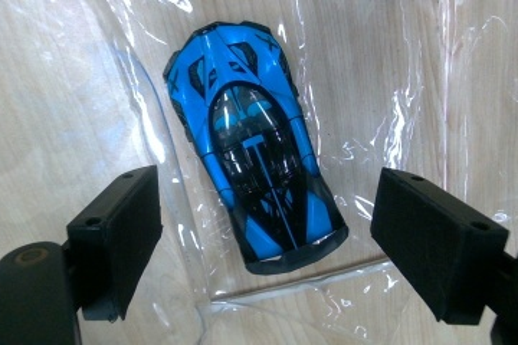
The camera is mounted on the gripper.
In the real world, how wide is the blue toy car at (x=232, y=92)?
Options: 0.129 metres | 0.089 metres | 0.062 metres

0.062 metres

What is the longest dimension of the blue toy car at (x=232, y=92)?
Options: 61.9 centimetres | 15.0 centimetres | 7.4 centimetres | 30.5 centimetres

15.0 centimetres

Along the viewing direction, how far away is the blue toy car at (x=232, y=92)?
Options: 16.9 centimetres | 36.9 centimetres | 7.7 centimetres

16.9 centimetres

